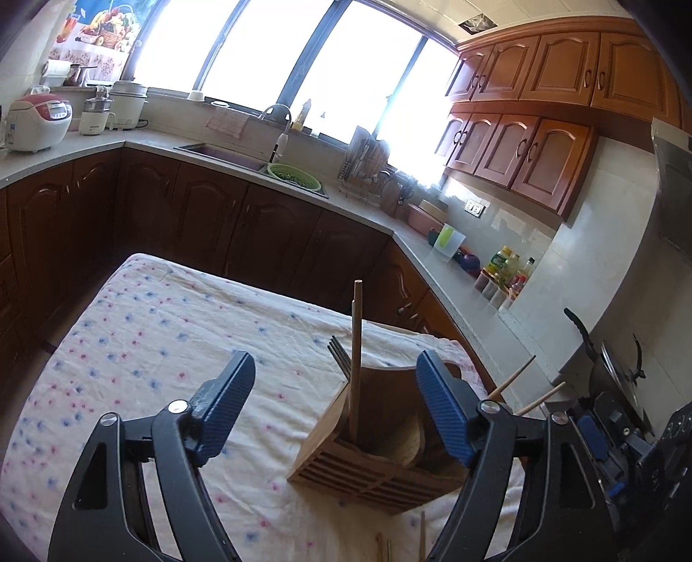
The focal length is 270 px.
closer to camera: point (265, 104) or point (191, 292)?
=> point (191, 292)
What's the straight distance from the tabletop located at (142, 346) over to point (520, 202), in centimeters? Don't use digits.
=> one hundred thirty-seven centimetres
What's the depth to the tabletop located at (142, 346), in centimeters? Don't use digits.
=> twenty-seven centimetres
